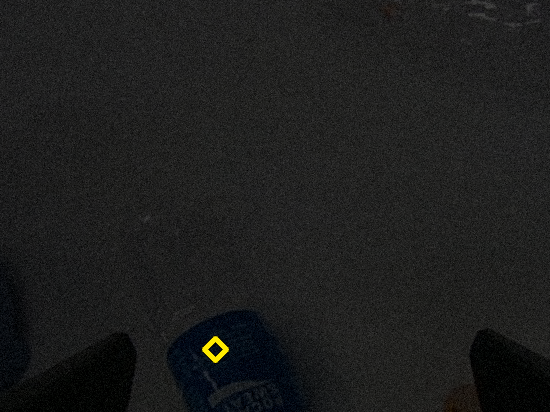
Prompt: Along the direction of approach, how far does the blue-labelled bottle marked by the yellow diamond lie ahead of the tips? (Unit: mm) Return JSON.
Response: {"answer_mm": 85}

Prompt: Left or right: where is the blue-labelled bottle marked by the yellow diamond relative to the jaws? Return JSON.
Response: {"answer": "left"}

